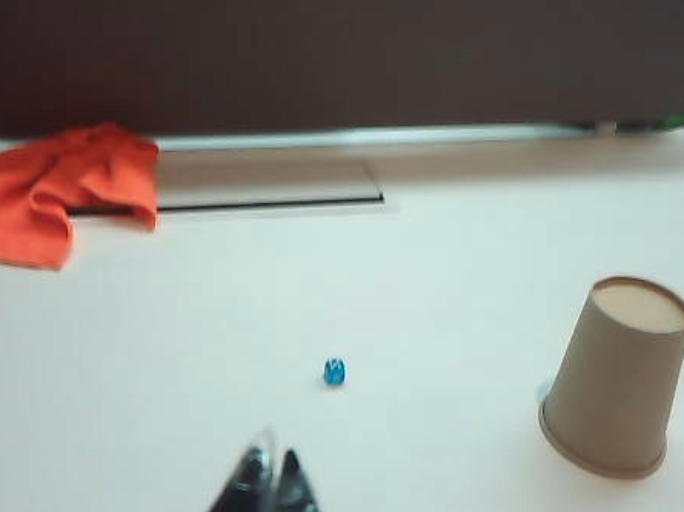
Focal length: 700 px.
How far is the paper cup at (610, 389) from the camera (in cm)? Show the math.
True span: about 11.2 cm
Opposite edges: (594, 472), (632, 277)
Span in pixels = sqrt((632 - 594)^2 + (472 - 277)^2) = 199 px
Depth = focal length * true span / span in pixels = 700 * 11.2 / 199 = 39.4 cm
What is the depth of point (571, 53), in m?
0.773
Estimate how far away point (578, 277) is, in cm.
57.6
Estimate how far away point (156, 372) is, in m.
0.449
